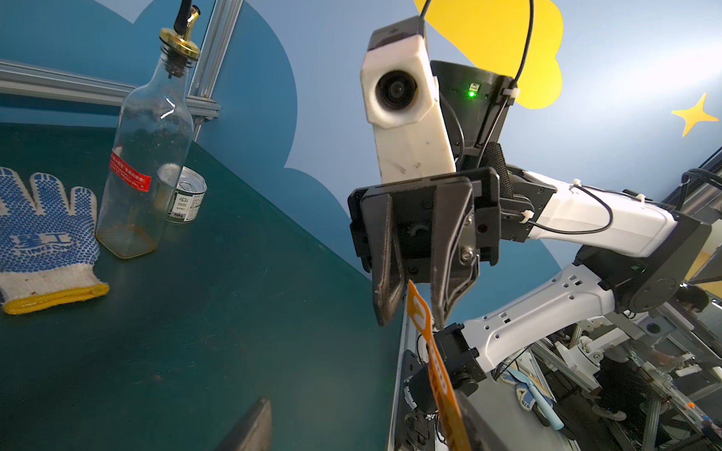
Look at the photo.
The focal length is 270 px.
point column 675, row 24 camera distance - 19.1 in
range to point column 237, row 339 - 14.0 in
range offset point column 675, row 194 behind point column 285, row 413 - 8.4 in
